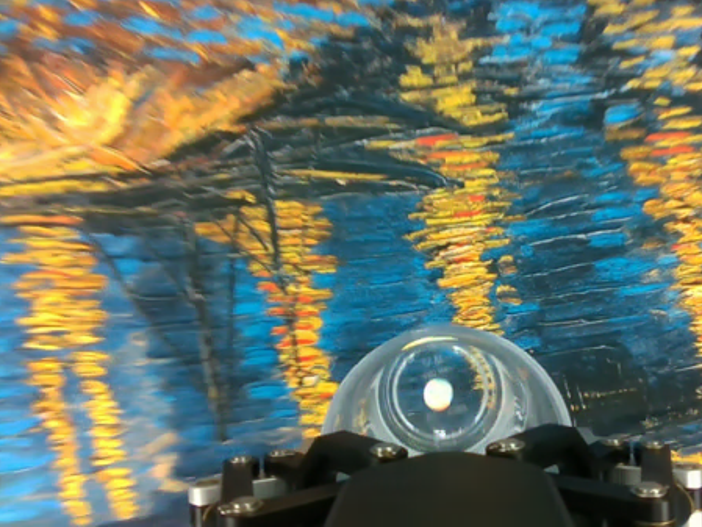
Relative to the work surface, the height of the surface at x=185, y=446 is 0.0 centimeters.
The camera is 44.5 centimeters above the work surface.
